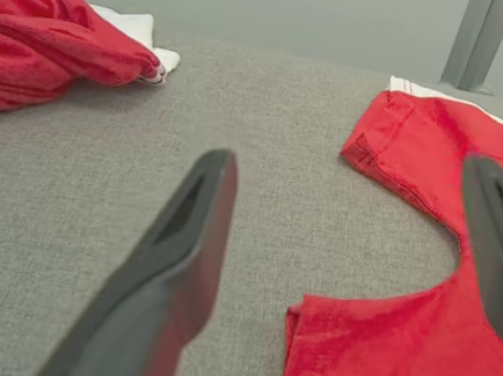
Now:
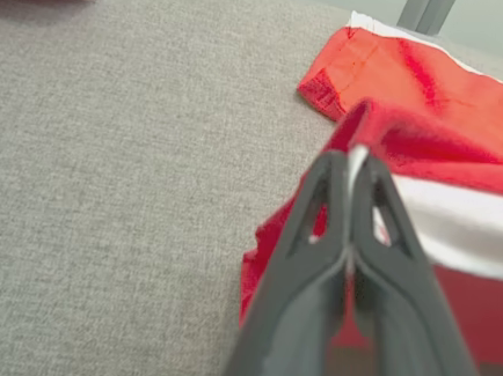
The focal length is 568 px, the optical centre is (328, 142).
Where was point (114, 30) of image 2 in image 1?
[180, 111]
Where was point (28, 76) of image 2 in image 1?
[110, 156]
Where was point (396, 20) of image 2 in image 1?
[440, 76]
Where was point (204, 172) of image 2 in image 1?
[260, 233]
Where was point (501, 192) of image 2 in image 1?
moved
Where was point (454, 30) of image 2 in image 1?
[498, 81]
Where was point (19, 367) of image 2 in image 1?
out of view
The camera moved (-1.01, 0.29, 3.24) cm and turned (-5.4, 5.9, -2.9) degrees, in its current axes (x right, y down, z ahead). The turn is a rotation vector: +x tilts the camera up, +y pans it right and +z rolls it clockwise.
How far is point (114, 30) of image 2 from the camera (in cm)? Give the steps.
Match in image 1: (180, 111)
Lens distortion: small
With the camera's turn undone = (180, 111) rotated by (5.4, -5.9, 2.9) degrees = (117, 46)
Disparity in y = 46 - 30 = 16 px
Pixels from centre = 46 - 142 = -96 px
Depth = (focal length * move down - pixels from centre * move ahead) / disparity = (568 * 0.29 - (-96) * 3.24) / 16 = (164.72 - (-311.04)) / 16 = 475.76 / 16 = 29.7 cm
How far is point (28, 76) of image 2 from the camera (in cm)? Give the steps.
Match in image 1: (110, 156)
Lens distortion: small
With the camera's turn undone = (110, 156) rotated by (5.4, -5.9, 2.9) degrees = (40, 89)
Disparity in y = 89 - 76 = 13 px
Pixels from centre = 89 - 142 = -53 px
Depth = (focal length * move down - pixels from centre * move ahead) / disparity = (568 * 0.29 - (-53) * 3.24) / 13 = (164.72 - (-171.72)) / 13 = 336.44 / 13 = 25.9 cm
